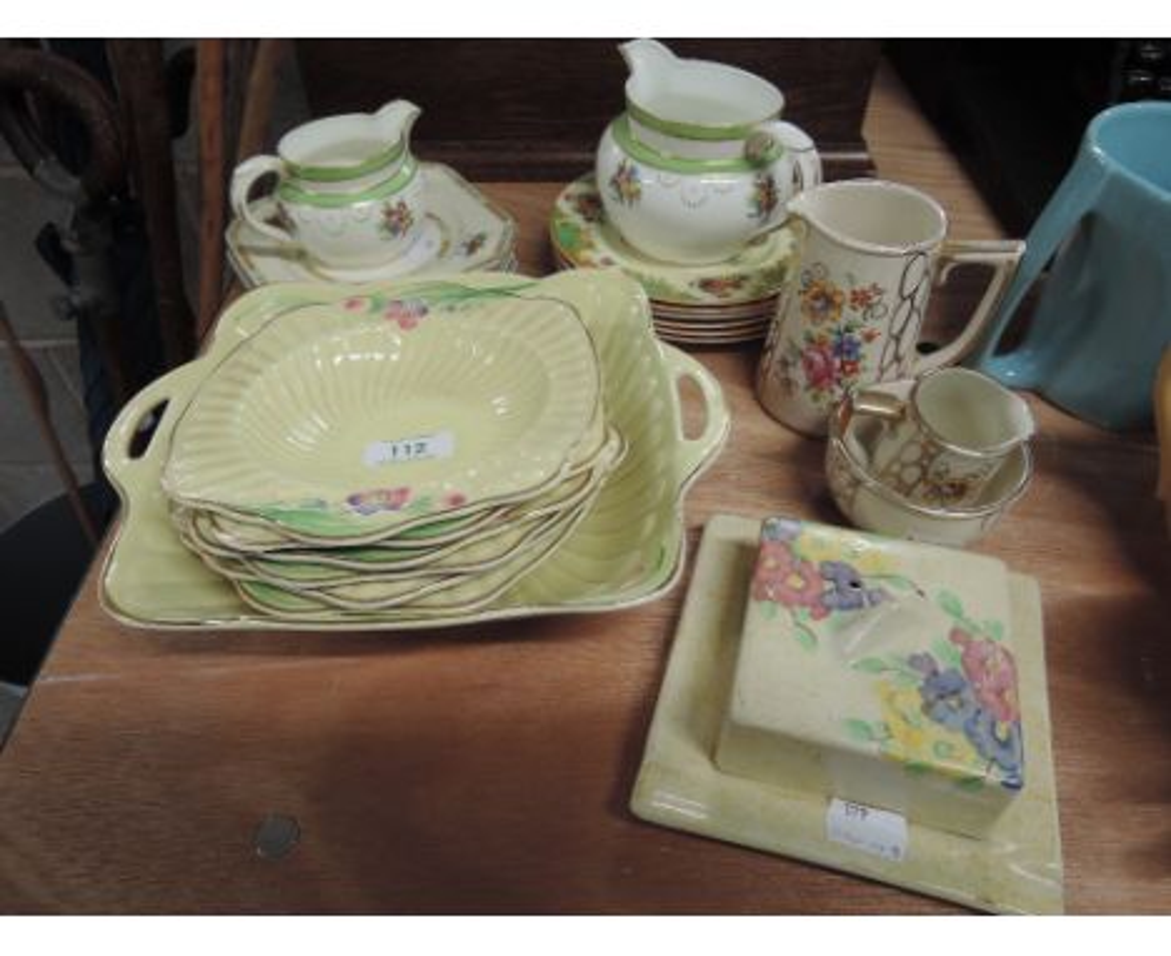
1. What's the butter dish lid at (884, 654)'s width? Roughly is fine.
~104 millimeters
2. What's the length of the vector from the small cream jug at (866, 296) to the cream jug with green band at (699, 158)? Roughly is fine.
~143 millimeters
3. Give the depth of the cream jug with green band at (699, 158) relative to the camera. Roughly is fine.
~759 millimeters
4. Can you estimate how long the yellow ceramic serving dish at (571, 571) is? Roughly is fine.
~308 millimeters
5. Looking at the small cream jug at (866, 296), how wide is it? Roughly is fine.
~145 millimeters
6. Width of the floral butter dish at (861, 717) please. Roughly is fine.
~169 millimeters
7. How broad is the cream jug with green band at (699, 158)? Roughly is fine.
~139 millimeters
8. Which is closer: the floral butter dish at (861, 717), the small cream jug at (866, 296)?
the floral butter dish
